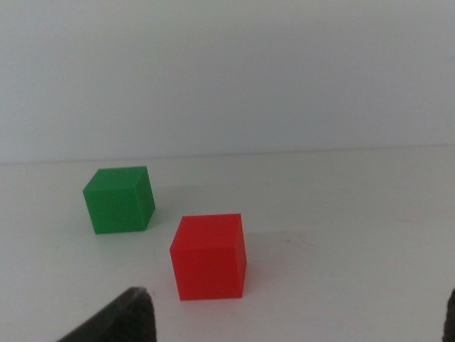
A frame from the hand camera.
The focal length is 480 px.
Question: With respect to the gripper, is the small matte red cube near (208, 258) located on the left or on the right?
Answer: To reach the small matte red cube near (208, 258), the hand has to go left.

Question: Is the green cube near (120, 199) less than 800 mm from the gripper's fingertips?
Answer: Yes

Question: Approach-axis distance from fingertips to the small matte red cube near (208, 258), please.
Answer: Only counting the approach direction, the small matte red cube near (208, 258) is forward of the fingertip plane by 22.9 cm.

